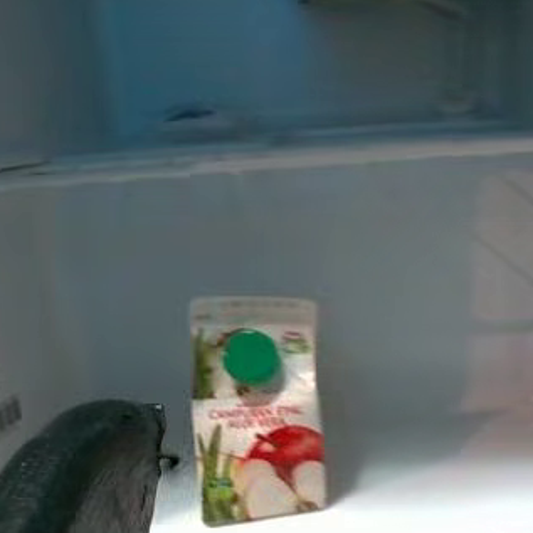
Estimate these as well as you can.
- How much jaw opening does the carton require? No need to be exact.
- 3 in
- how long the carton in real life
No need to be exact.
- 5 in
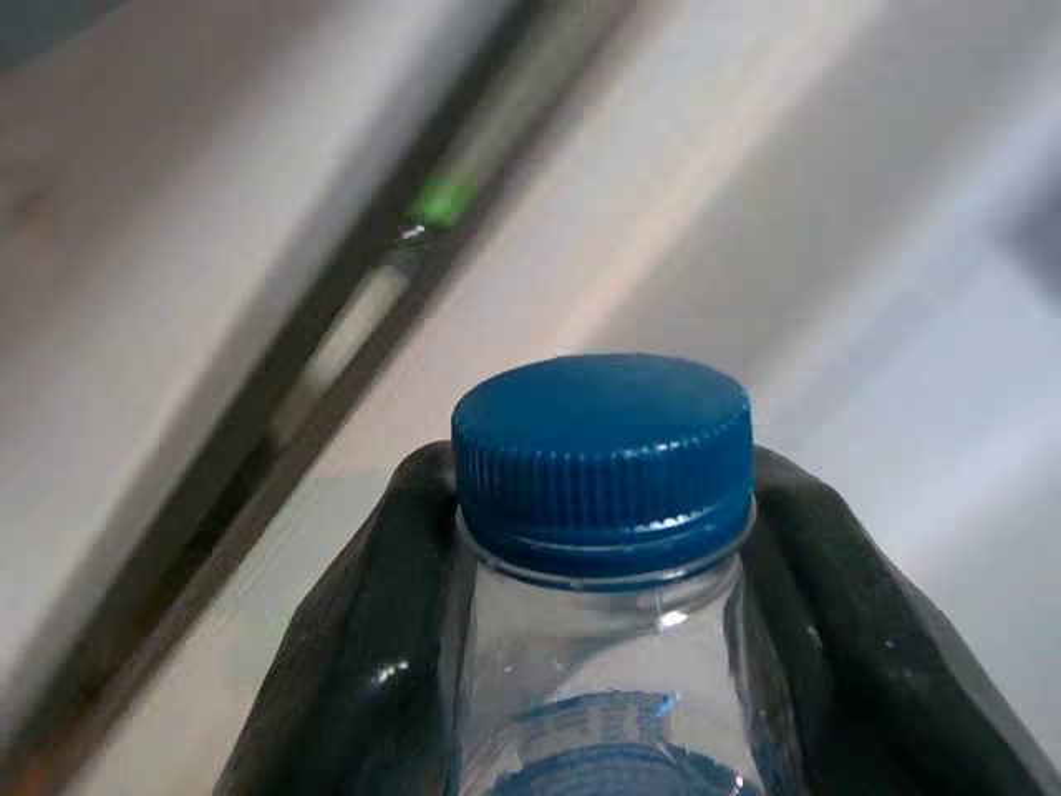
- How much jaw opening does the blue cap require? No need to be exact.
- 1 in
